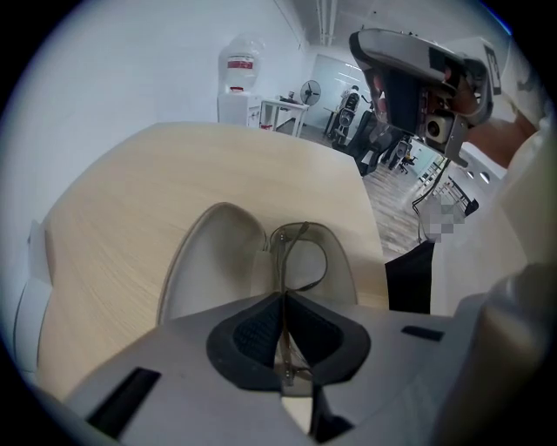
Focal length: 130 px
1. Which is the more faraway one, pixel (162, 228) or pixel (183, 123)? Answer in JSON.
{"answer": "pixel (183, 123)"}
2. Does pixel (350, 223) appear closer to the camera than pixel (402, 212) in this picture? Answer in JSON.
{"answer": true}
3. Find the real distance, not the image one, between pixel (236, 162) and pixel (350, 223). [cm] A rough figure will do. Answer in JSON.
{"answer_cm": 26}
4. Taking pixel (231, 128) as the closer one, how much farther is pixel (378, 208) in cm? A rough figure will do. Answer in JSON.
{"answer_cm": 114}
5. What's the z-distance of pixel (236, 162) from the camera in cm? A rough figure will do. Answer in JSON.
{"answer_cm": 26}
